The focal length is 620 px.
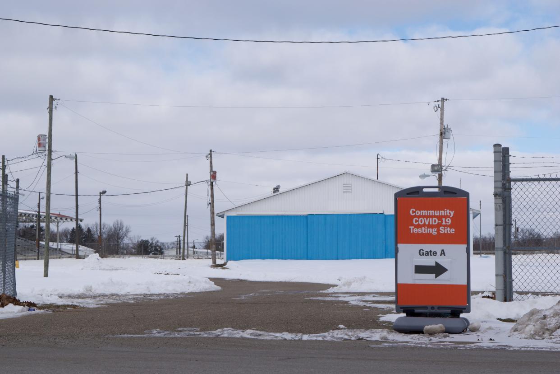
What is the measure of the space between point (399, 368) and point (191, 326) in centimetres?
470

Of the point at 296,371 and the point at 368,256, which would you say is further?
the point at 368,256

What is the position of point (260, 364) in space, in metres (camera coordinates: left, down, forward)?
(0.21, 1.95, 6.82)

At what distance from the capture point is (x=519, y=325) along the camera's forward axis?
866 centimetres

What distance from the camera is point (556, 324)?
27.3 ft

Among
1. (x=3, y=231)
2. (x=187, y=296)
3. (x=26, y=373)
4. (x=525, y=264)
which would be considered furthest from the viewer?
(x=525, y=264)

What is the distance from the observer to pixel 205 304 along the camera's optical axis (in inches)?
599

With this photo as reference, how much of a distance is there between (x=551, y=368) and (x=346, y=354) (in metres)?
2.27

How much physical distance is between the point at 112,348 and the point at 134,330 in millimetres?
1893

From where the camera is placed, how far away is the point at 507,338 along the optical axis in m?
8.40

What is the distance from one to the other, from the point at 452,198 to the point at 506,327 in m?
2.08

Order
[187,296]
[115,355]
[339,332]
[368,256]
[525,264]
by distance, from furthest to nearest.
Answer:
1. [368,256]
2. [525,264]
3. [187,296]
4. [339,332]
5. [115,355]

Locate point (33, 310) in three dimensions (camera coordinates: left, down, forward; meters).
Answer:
(5.27, 2.63, 13.28)

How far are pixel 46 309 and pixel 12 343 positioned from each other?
560 centimetres

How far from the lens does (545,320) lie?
8484 mm

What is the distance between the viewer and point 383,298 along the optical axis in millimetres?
16141

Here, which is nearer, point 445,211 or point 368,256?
point 445,211

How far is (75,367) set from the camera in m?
6.68

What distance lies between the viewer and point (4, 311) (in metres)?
12.6

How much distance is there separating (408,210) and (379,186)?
36.6 meters

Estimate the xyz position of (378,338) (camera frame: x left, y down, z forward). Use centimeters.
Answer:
(-138, 212, 869)

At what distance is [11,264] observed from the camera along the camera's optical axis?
14680mm

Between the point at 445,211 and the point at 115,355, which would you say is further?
the point at 445,211
